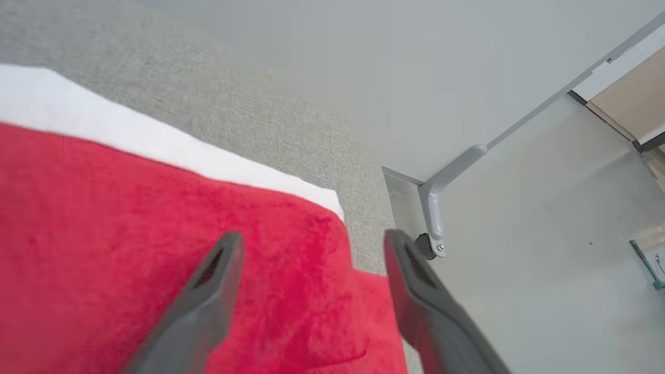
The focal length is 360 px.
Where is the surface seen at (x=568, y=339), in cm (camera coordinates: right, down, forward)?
(77.0, 49.6, 117.8)

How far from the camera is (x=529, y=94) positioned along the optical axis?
729 mm

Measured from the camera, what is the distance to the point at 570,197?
71.43 inches

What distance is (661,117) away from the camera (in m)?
3.039

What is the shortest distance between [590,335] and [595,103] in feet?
7.400

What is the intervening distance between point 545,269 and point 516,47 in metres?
0.991

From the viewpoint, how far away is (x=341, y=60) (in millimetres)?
632

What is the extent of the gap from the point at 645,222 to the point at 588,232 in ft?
2.945

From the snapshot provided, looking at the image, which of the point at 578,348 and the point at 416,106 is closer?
the point at 416,106

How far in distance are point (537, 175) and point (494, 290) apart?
2.848 ft

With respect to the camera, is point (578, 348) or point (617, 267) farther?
point (617, 267)

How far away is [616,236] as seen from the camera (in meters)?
1.873

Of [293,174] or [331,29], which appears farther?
[331,29]

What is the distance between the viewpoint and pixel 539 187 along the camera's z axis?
1.687 meters

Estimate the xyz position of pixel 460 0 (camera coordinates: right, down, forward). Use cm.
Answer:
(19.3, -28.1, 57.0)

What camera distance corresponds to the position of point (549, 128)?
219.0 cm

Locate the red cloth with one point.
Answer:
[55, 279]

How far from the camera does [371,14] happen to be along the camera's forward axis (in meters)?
0.575
